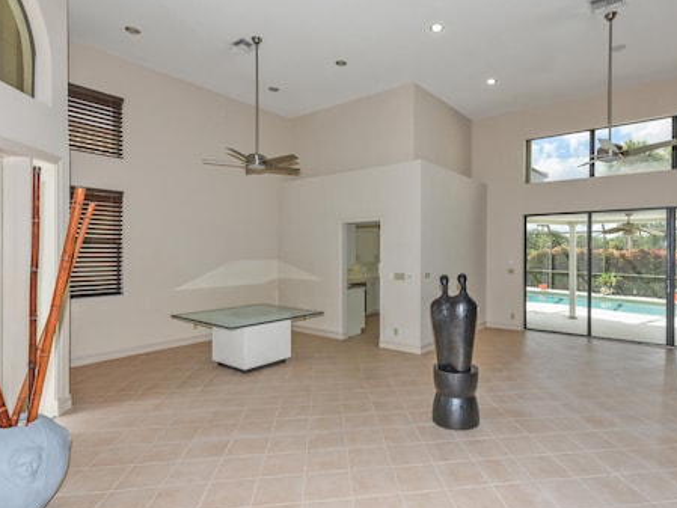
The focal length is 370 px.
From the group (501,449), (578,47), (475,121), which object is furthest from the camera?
(475,121)

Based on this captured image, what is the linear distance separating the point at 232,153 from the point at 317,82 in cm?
219

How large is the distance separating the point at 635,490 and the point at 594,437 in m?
0.71

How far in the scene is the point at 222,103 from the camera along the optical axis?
22.1 ft

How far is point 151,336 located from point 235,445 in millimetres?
3475

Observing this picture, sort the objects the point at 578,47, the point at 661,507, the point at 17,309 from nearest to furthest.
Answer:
1. the point at 661,507
2. the point at 17,309
3. the point at 578,47

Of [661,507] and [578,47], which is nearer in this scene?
[661,507]

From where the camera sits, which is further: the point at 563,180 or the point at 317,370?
the point at 563,180

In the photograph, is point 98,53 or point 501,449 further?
point 98,53

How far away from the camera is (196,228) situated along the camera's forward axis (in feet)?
21.2

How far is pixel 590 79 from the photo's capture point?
17.6ft

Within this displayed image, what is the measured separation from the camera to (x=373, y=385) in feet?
14.1

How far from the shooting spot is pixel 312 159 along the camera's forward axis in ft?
24.1

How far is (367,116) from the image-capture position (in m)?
6.46

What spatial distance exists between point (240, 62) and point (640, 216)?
671 centimetres

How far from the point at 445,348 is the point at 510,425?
91cm

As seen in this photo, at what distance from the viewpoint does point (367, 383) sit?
4355 mm

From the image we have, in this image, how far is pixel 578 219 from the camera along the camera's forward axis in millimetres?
6298

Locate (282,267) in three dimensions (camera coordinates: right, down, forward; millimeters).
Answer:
(-1017, 273, 7462)

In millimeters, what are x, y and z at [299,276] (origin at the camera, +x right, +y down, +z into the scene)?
(-675, 433, 7171)

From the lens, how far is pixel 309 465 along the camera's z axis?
2730 mm

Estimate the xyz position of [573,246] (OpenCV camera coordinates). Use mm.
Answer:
(4395, -135, 6460)

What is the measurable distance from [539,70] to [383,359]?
4813 millimetres
